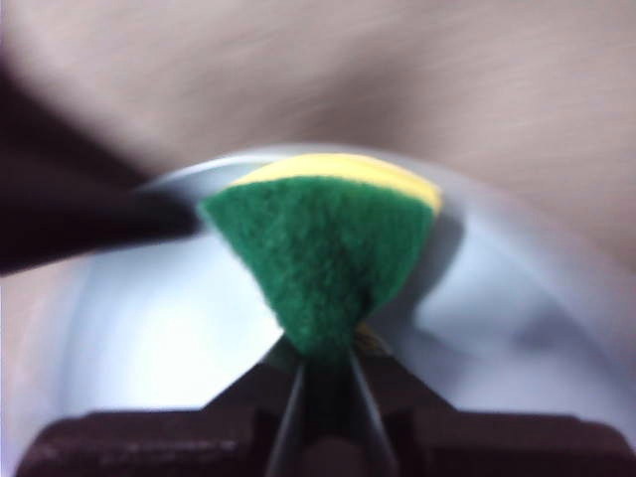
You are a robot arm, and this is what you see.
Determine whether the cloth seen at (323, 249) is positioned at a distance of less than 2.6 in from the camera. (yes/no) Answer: No
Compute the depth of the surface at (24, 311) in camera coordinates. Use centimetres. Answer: The surface at (24, 311) sits about 27.2 cm away.
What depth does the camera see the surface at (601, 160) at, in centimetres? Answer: Its depth is about 25.0 cm.
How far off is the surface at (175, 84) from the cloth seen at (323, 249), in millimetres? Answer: Approximately 255 mm.
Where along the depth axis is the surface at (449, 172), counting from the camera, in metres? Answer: Roughly 0.261 m from the viewpoint.
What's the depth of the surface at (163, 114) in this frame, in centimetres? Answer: 31.7 cm from the camera.
